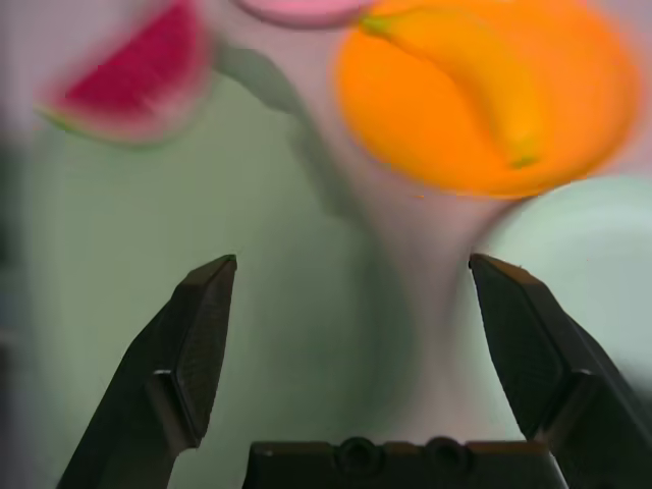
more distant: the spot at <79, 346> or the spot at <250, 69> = spot at <250, 69>
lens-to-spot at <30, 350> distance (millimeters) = 233
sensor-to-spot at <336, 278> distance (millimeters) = 224
